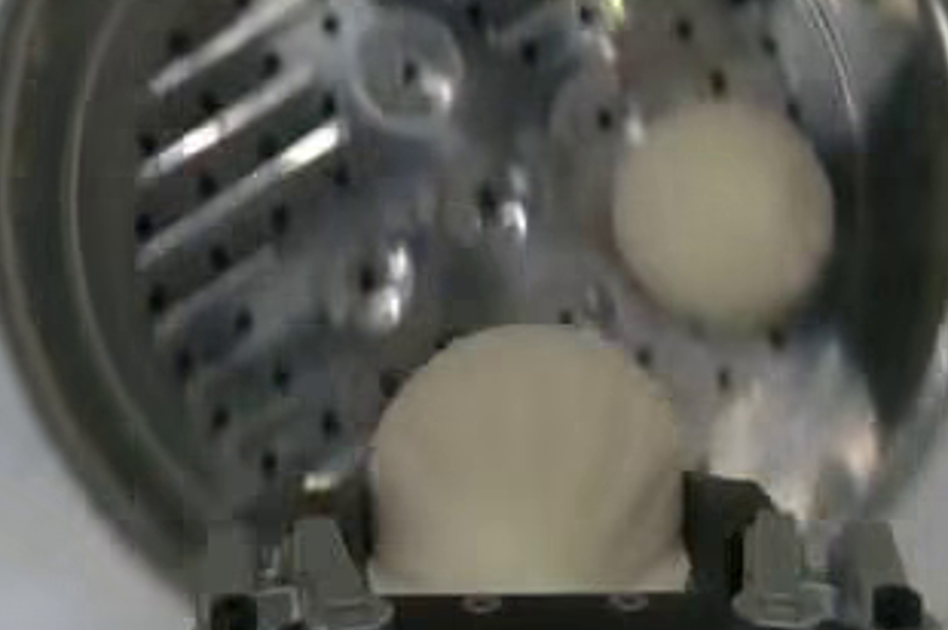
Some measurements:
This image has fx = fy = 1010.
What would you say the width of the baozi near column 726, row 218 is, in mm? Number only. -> 71
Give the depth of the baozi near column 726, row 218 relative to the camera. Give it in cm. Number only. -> 31.4
